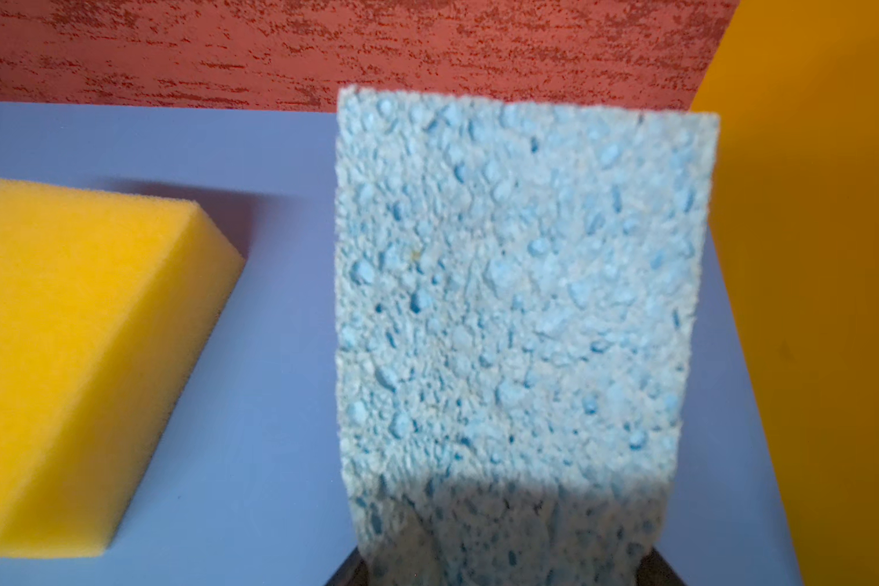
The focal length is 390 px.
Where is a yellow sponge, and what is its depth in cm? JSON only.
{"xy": [91, 283], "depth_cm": 11.4}
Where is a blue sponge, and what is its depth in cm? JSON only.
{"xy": [520, 218], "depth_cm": 6.9}
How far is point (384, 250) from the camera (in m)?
0.071
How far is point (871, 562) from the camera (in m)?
0.094
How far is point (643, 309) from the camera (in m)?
0.070
